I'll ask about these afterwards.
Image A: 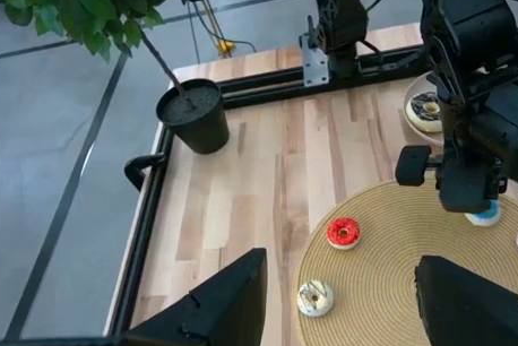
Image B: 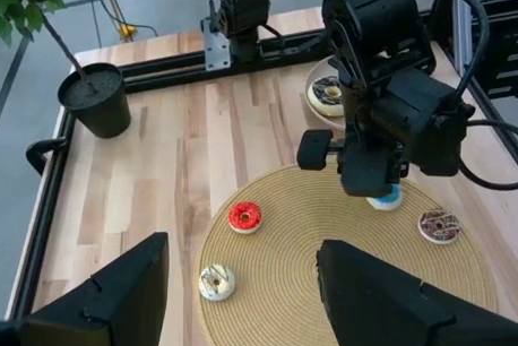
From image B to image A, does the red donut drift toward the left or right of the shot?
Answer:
right
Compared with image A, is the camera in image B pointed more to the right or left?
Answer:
right
